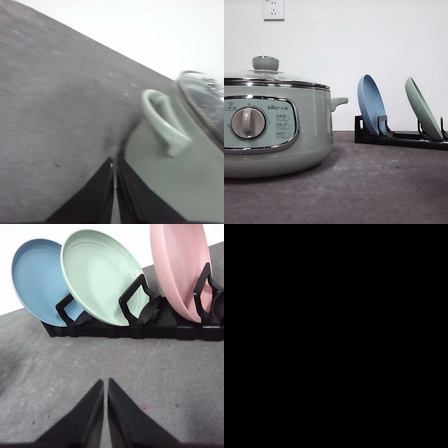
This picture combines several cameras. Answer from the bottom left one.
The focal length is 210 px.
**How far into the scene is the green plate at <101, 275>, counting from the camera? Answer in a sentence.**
The camera is 0.417 m from the green plate at <101, 275>.

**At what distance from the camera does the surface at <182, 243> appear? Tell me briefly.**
Looks like 0.344 m.

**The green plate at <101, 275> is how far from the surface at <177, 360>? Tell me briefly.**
Around 0.224 m, point to point.

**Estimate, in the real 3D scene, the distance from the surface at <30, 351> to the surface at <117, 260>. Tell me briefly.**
Best guess: 0.283 m.

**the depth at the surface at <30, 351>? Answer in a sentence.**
I'd say 0.480 m.

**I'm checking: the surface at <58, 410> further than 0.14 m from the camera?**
yes

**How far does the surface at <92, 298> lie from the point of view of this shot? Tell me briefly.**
Roughly 0.377 m from the viewpoint.

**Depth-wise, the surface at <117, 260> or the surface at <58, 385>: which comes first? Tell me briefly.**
Closer: the surface at <58, 385>

